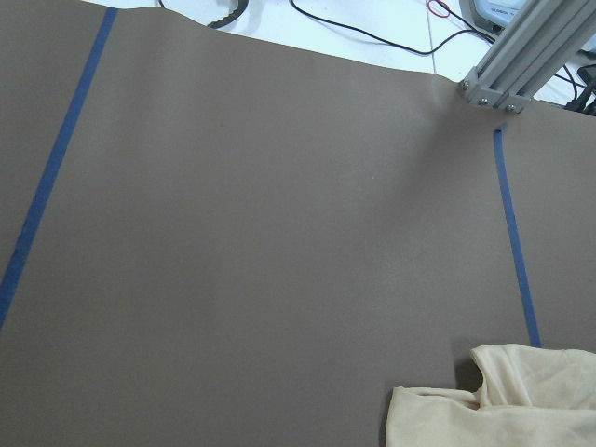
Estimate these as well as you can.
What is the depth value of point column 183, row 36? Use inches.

Approximately 16.4 inches

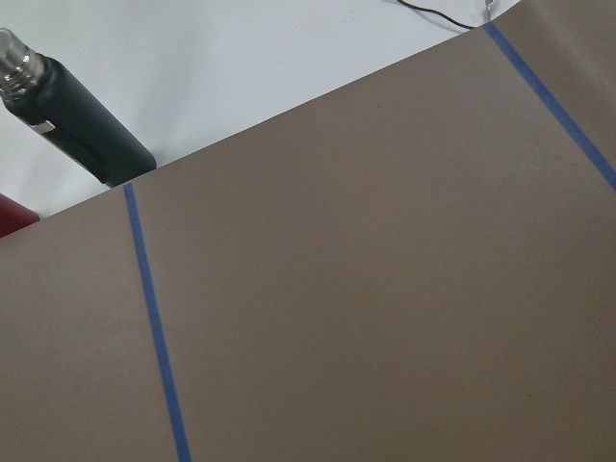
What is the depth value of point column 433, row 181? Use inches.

Approximately 15.4 inches

